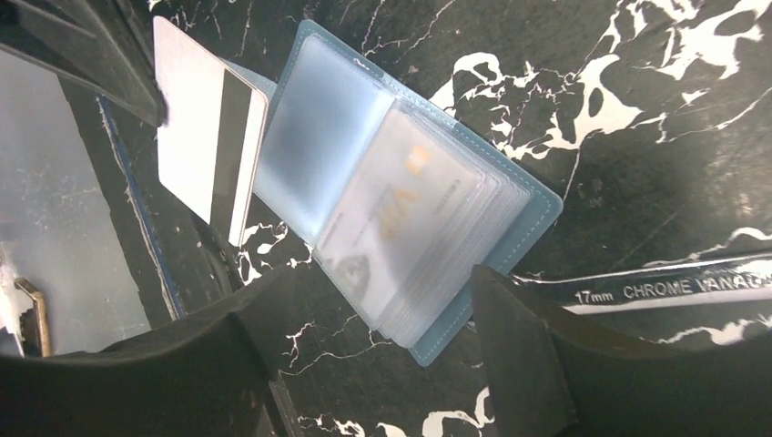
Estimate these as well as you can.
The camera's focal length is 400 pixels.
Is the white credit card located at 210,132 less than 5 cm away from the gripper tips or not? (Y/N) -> N
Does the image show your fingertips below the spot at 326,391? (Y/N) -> N
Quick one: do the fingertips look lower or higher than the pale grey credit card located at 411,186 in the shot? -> lower
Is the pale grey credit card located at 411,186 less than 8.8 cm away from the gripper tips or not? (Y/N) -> Y
